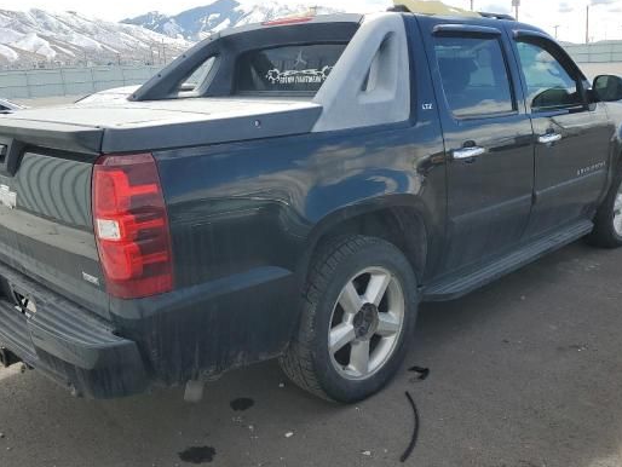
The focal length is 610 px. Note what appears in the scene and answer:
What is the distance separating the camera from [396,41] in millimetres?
3122

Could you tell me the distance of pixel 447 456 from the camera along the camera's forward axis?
267cm

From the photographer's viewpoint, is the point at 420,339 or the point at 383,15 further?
the point at 420,339

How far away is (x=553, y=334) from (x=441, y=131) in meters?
1.54

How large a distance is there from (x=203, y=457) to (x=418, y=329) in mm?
1739

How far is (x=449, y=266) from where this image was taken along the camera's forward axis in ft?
11.8

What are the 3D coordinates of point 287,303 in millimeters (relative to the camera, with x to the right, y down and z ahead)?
(-101, 297, 2628)

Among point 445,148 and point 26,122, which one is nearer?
point 26,122

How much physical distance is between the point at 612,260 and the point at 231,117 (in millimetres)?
4002

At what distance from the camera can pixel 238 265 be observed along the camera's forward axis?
243 cm

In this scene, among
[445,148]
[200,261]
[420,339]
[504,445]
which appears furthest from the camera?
[420,339]

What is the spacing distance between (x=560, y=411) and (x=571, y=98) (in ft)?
8.00

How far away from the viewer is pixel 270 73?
3919 millimetres

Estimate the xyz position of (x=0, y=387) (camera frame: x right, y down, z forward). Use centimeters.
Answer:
(-171, 85, 338)

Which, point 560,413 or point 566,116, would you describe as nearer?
point 560,413

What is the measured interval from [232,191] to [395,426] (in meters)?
1.39

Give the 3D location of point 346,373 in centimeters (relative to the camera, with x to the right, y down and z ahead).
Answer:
(18, 69, 304)

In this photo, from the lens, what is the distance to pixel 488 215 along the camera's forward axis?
3639 mm

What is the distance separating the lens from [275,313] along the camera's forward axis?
8.52ft

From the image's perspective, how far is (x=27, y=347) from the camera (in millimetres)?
2607

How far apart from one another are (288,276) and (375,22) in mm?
1387

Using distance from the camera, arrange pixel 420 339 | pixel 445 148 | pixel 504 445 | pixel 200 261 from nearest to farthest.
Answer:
pixel 200 261 < pixel 504 445 < pixel 445 148 < pixel 420 339

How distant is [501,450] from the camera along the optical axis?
106 inches
